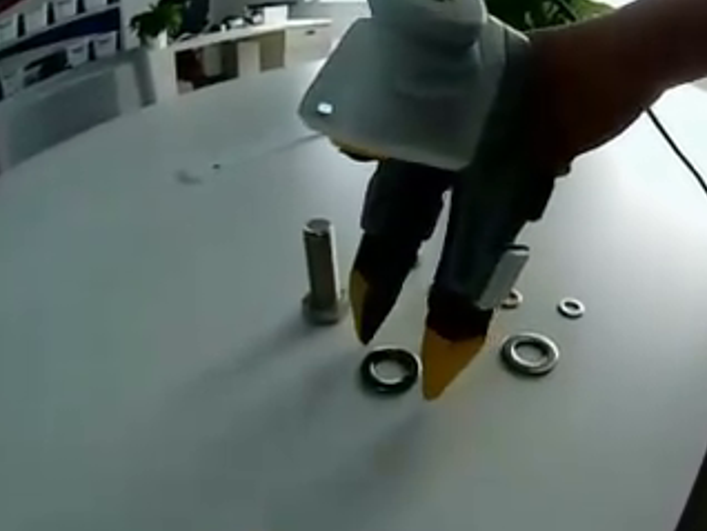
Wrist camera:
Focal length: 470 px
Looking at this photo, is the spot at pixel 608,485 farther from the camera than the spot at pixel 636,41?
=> Yes.
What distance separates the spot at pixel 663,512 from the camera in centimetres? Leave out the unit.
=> 17.0
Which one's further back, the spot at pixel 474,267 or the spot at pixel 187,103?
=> spot at pixel 187,103
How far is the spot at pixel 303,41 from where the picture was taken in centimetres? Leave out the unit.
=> 329.4
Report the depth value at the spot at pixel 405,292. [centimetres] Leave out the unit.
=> 33.5
